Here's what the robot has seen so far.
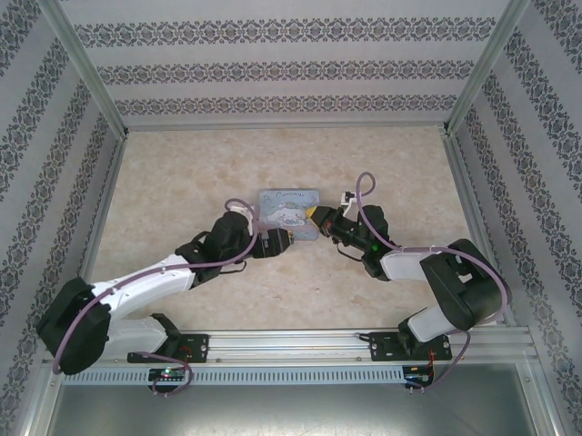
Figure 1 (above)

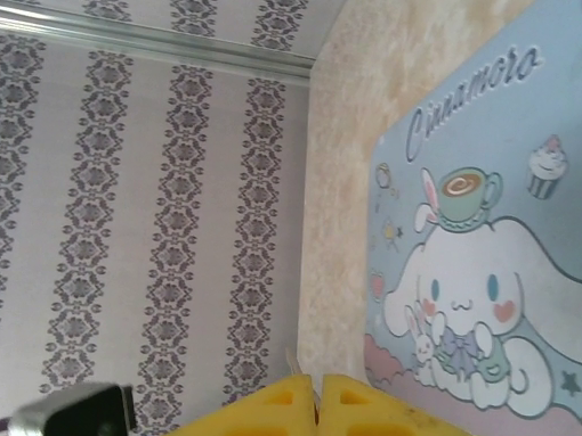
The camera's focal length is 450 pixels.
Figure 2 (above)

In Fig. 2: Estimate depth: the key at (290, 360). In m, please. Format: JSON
{"answer_m": 0.717}
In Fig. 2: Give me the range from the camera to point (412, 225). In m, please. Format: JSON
{"answer_m": 0.190}
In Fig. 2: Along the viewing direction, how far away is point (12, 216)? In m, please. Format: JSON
{"answer_m": 0.707}
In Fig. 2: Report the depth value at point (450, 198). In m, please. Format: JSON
{"answer_m": 0.162}
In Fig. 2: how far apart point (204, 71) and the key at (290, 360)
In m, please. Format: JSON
{"answer_m": 0.524}
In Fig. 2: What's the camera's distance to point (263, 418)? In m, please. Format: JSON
{"answer_m": 0.072}
